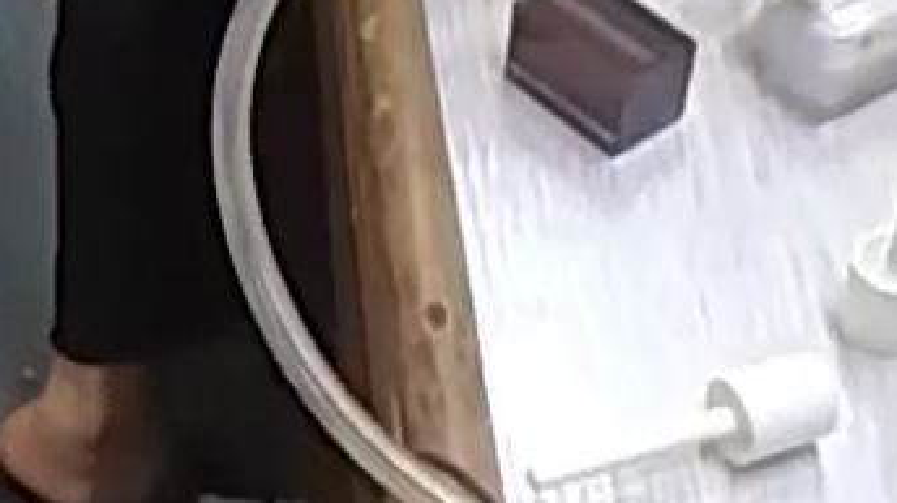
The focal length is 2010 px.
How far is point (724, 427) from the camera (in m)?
0.402
